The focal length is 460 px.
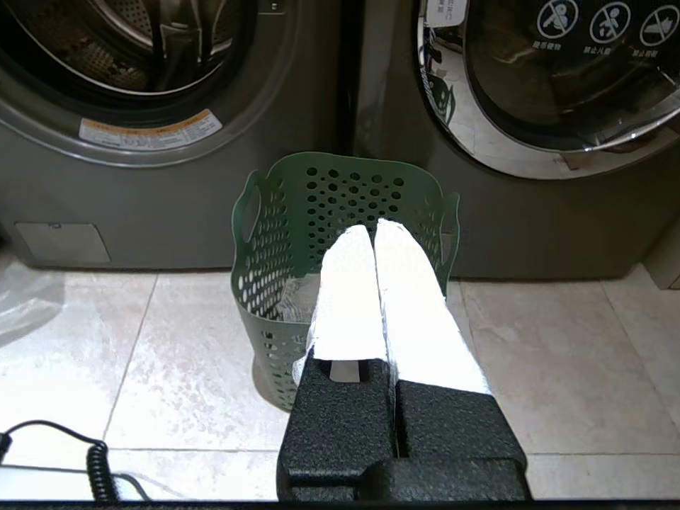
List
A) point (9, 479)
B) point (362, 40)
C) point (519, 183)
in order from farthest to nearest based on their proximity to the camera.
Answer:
point (519, 183) → point (362, 40) → point (9, 479)

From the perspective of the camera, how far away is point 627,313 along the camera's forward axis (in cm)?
105.0

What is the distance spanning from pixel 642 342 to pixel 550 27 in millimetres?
713

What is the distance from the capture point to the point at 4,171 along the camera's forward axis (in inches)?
32.38

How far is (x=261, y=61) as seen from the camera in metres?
0.745

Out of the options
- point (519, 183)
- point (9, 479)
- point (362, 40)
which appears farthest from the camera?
point (519, 183)

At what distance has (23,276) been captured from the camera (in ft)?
3.314

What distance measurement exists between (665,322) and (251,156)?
0.981m

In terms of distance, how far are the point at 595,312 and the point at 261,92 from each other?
0.864 metres

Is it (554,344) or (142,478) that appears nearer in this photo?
(142,478)

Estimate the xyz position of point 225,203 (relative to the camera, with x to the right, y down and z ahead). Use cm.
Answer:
(-22.7, -10.3, 91.0)

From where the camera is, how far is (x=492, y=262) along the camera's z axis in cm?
103.5

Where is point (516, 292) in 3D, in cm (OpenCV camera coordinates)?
(40.9, 8.5, 107.3)

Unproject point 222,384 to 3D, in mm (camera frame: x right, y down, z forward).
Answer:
(-220, 241, 860)

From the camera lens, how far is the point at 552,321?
1.019m

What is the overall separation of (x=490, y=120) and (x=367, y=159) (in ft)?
0.717

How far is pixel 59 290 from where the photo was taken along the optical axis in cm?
99.1

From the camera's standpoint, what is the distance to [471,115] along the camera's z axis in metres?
0.751

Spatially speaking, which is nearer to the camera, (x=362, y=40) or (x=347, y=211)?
(x=362, y=40)

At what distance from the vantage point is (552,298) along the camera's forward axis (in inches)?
41.96

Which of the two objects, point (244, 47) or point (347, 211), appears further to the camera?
point (347, 211)

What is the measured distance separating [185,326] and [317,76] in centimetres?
55.6

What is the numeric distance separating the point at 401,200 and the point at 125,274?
2.095 ft
